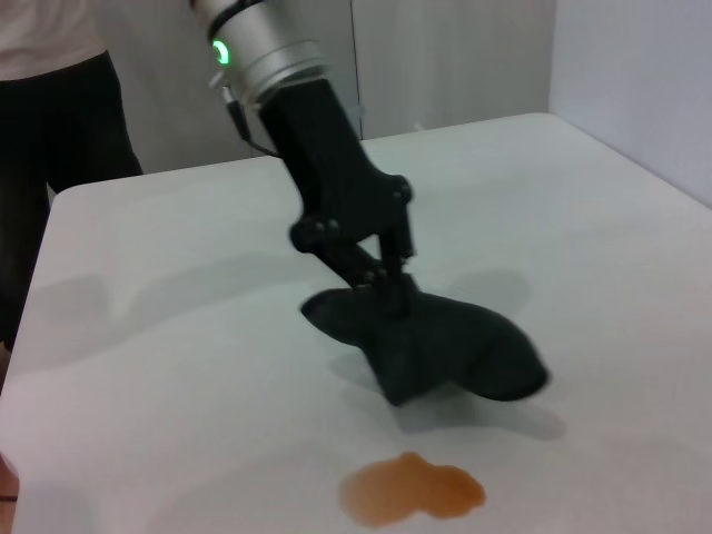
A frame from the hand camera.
The range offset of pixel (511, 39) beyond pixel (152, 462) is 76.3 centimeters.
